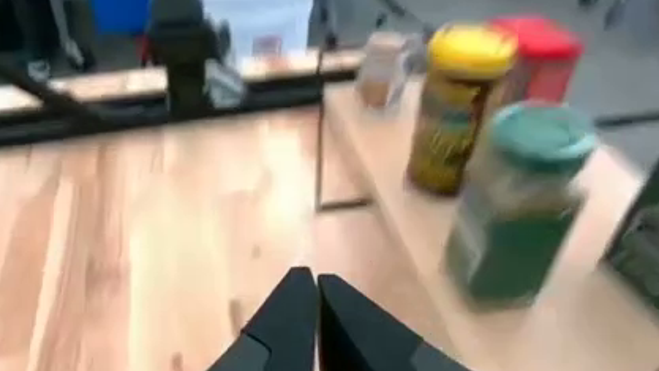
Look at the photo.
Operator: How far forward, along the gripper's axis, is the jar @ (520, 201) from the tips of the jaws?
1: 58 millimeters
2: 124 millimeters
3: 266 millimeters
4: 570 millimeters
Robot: 2
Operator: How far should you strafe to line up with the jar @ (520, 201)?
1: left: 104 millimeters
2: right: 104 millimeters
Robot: 2
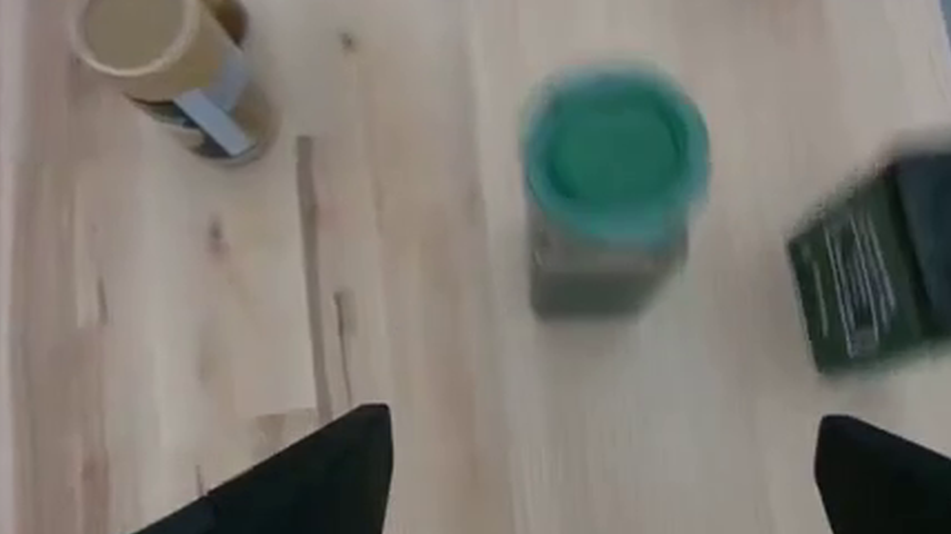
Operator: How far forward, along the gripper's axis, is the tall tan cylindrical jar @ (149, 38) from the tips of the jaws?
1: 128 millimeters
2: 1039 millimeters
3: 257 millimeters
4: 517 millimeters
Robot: 3
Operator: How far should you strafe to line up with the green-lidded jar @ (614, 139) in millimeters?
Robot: Right: 6 millimeters.
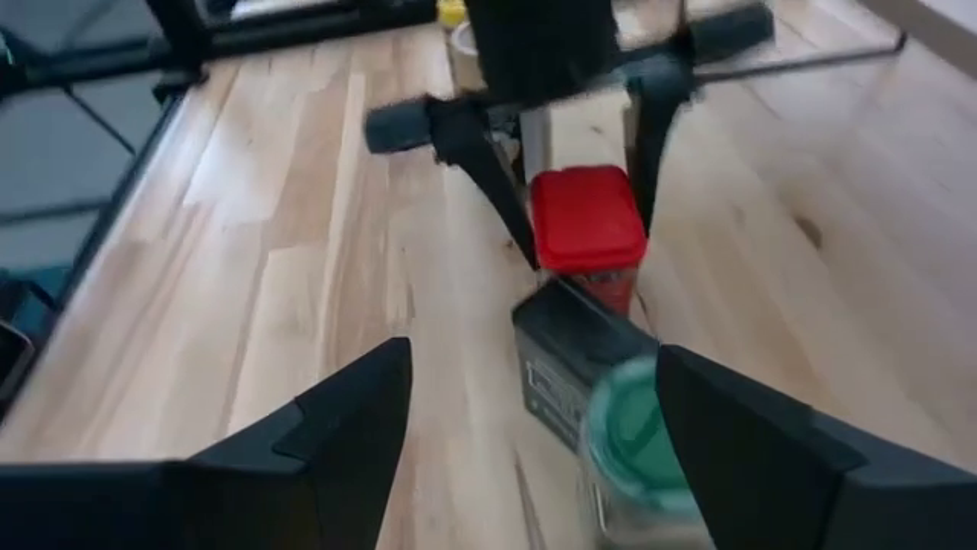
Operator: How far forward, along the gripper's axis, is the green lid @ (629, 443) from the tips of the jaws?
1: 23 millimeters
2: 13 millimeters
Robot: 2
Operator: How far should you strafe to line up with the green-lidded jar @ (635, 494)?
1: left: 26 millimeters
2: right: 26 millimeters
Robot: 2
